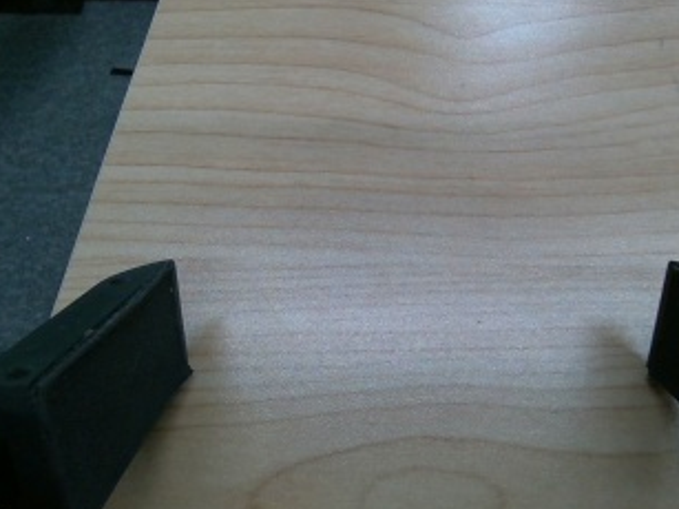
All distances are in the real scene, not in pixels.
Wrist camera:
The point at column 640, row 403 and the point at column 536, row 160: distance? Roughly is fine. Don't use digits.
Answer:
Six centimetres.
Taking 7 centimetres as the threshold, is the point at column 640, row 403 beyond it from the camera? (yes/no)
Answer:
Yes.
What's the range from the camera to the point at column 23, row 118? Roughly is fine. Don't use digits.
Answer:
One hundred eight centimetres.
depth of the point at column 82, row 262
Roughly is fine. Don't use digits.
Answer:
Eleven centimetres.
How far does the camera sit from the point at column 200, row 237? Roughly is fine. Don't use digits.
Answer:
Eleven centimetres.
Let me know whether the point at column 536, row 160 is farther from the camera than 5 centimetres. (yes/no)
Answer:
Yes.
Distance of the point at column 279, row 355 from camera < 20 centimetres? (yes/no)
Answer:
Yes.
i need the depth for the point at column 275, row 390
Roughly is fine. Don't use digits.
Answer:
Ten centimetres.
